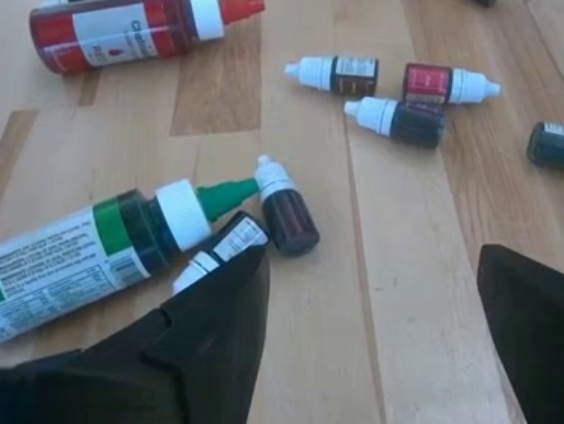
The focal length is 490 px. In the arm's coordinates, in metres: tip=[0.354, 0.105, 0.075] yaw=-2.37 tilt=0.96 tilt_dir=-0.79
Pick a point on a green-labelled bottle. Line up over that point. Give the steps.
Green-labelled bottle: at (9, 288)
Spot straight below the gripper: (358, 366)
Offset right in the image ≈ -0.123 m
Offset up in the image ≈ 0.018 m
Image right, in the arm's axes = (cos(yaw), sin(yaw)) = (cos(-2.37), sin(-2.37)) = (-0.717, -0.697)
Image up, in the arm's axes = (-sin(yaw), cos(yaw)) = (0.697, -0.717)
Move = offset right × image right + offset up × image up = -0.123 × (-0.717, -0.697) + 0.018 × (0.697, -0.717) = (0.101, 0.073) m
New position = tip + move = (0.354, 0.105) + (0.101, 0.073) = (0.455, 0.178) m
Length of the move = √(0.101² + 0.073²) = 0.125 m
Lined up to begin with (within 0.02 m)? 0.125 ≥ 0.02, so no
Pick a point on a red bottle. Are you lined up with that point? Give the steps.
Red bottle: at (92, 32)
Spot straight below the gripper: (358, 366)
Offset right in the image ≈ -0.134 m
Offset up in the image ≈ 0.159 m
Image right, in the arm's axes = (cos(yaw), sin(yaw)) = (cos(-2.37), sin(-2.37)) = (-0.717, -0.697)
Image up, in the arm's axes = (-sin(yaw), cos(yaw)) = (0.697, -0.717)
Move = offset right × image right + offset up × image up = -0.134 × (-0.717, -0.697) + 0.159 × (0.697, -0.717) = (0.207, -0.021) m
New position = tip + move = (0.354, 0.105) + (0.207, -0.021) = (0.561, 0.084) m
Length of the move = √(0.207² + (-0.021)²) = 0.208 m
Lined up (within 0.02 m)? 0.208 ≥ 0.02, so no
